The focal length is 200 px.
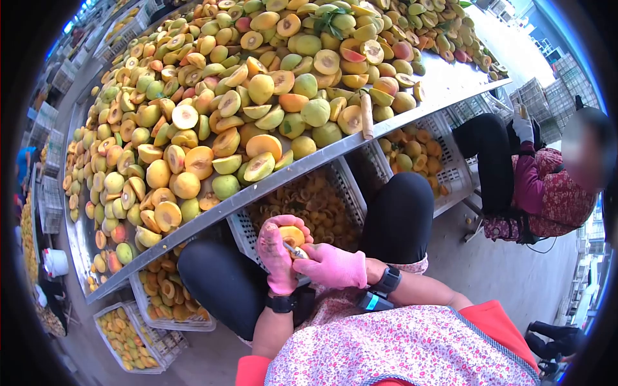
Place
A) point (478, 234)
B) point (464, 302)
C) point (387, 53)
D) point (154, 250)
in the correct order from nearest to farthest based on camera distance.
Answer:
point (464, 302) < point (154, 250) < point (387, 53) < point (478, 234)

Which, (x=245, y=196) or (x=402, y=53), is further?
(x=402, y=53)

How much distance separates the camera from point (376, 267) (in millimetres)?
316

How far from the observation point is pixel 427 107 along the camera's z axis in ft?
1.319

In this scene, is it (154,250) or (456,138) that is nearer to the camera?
(154,250)

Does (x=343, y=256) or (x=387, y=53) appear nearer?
(x=343, y=256)

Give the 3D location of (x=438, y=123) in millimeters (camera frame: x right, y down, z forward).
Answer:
(484, -299, 634)

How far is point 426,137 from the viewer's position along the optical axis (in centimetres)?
68.0

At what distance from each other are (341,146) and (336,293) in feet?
0.957

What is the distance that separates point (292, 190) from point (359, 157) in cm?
28.1

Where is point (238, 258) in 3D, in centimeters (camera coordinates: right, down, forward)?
(-17.3, 13.2, 40.4)

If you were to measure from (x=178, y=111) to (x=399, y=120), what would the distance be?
478mm

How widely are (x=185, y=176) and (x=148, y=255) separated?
19.9 cm

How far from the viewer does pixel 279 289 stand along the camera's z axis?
336mm

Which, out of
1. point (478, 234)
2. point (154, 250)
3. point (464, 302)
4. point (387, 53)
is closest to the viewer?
point (464, 302)

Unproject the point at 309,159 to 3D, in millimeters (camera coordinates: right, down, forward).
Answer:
(-13, -71, 359)

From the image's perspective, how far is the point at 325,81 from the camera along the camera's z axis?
1.223 feet

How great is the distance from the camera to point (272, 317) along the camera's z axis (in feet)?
1.075

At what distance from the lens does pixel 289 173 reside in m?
0.350

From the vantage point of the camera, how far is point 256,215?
680 mm

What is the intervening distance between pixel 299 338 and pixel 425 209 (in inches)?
13.07

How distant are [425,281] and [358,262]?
5.74 inches

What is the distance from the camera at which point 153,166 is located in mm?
320
